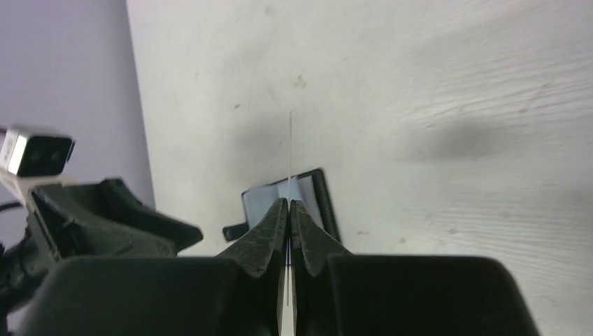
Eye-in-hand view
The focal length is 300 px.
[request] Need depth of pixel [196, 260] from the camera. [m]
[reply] 0.034
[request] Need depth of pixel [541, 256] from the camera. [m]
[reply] 0.189
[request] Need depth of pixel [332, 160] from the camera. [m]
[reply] 0.305
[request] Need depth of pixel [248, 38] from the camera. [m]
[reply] 0.381
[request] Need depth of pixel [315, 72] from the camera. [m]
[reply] 0.307
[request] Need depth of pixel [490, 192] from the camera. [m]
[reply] 0.206
